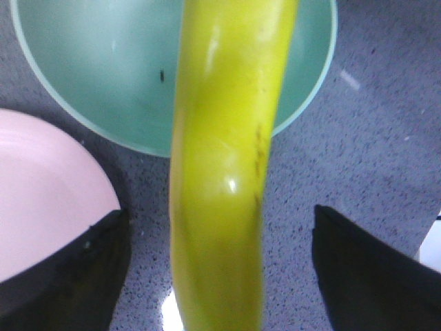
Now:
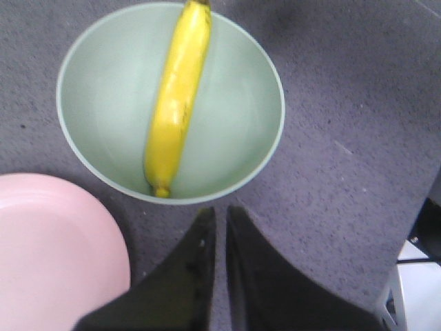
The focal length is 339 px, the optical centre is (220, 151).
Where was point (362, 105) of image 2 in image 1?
[414, 32]
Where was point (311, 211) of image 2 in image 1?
[343, 163]
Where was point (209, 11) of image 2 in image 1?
out of view
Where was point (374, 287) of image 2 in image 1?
[407, 251]
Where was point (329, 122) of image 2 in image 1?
[372, 52]
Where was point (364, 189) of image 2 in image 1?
[406, 138]
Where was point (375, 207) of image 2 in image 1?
[418, 159]
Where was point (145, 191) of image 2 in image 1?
[141, 137]
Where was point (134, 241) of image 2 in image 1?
[129, 194]
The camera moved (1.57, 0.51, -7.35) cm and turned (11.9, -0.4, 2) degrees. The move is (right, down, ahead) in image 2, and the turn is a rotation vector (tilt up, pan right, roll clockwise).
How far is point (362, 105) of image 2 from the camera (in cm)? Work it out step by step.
Same point in image 1: (414, 32)
Lens distortion: small
Without the rotation = (414, 32) rotated by (-11.9, 0.4, -2) degrees = (404, 100)
Shift in x = 404 - 362 = 42 px
Pixels from centre = 404 - 220 = 184 px
Depth = (focal length * move right - pixels from centre * move ahead) / shift = (339 * 1.57 - 184 * (-7.35)) / 42 = (532.23 - (-1352.4)) / 42 = 1884.63 / 42 = 44.9 cm
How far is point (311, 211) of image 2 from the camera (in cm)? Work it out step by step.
Same point in image 1: (343, 163)
Lens distortion: small
Without the rotation = (343, 163) rotated by (-11.9, 0.4, -2) degrees = (351, 231)
Shift in x = 351 - 311 = 40 px
Pixels from centre = 351 - 220 = 131 px
Depth = (focal length * move right - pixels from centre * move ahead) / shift = (339 * 1.57 - 131 * (-7.35)) / 40 = (532.23 - (-962.85)) / 40 = 1495.08 / 40 = 37.4 cm
